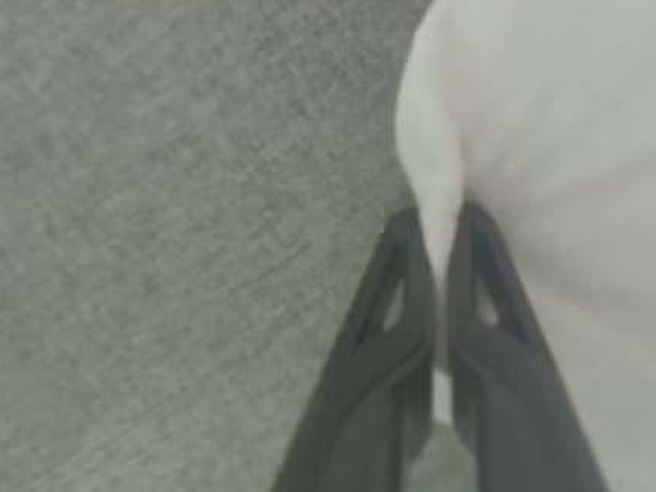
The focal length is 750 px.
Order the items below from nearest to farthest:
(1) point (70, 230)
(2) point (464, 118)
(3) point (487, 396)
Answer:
(3) point (487, 396), (2) point (464, 118), (1) point (70, 230)

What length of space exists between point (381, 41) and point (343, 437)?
0.167ft

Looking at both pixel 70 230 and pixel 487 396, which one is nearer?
pixel 487 396

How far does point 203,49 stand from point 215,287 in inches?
1.32

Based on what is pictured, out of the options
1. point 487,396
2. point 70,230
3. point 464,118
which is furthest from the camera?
point 70,230

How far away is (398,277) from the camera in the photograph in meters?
0.092

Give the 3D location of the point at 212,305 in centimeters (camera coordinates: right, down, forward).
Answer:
(-1.6, 0.8, 11.4)

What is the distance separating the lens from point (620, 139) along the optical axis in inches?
3.61

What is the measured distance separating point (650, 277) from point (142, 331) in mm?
74

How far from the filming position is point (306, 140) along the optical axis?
103mm

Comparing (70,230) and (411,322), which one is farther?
(70,230)

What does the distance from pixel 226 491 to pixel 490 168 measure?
6.5cm

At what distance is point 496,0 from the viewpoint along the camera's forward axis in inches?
3.58

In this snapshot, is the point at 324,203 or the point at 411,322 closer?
the point at 411,322

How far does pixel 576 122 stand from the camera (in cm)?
9.3

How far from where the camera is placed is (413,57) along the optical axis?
9.5cm

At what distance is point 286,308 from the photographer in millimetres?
111

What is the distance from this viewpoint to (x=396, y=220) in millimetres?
100

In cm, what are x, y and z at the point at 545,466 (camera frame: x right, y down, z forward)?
(1.9, 2.0, 6.6)

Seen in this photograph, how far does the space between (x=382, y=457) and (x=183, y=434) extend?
0.189ft

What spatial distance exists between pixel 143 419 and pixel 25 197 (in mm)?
37

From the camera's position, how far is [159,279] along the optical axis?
115 mm

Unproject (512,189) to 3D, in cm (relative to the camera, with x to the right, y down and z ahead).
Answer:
(2.4, -0.7, 9.7)
